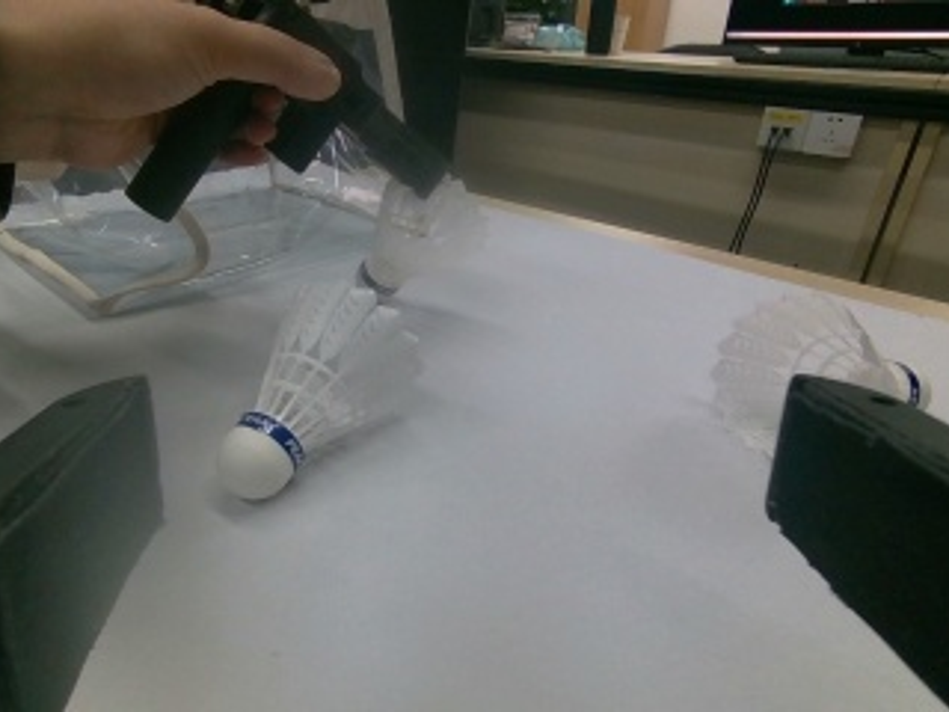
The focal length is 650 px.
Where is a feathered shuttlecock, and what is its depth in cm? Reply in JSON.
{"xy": [802, 333], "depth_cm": 26.0}
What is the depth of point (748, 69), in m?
1.312
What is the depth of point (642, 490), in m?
0.226
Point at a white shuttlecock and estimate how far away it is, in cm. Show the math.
Pixel: (342, 366)
Edge pixels: (283, 484), (376, 298)
Apparent size = √((376 − 283)² + (484 − 298)²) = 208 px
True size ≈ 7.4 cm
Depth = focal length × true size ÷ apparent size = 650 × 7.4 ÷ 208 = 23.1 cm
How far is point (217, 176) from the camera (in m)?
0.587
